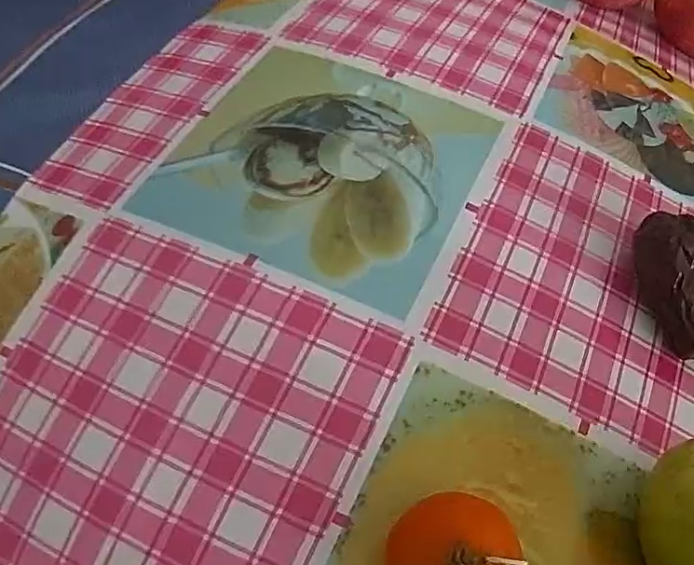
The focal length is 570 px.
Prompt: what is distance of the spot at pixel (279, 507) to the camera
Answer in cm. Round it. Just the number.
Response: 15

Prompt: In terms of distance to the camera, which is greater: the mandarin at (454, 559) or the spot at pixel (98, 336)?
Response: spot at pixel (98, 336)

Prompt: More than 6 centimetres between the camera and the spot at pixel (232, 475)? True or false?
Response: true

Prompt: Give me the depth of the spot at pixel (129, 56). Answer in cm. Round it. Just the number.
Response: 25

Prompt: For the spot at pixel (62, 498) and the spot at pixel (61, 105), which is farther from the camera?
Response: spot at pixel (61, 105)

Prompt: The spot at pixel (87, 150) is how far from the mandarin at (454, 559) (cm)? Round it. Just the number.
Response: 20

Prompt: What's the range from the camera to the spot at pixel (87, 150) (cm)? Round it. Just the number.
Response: 22

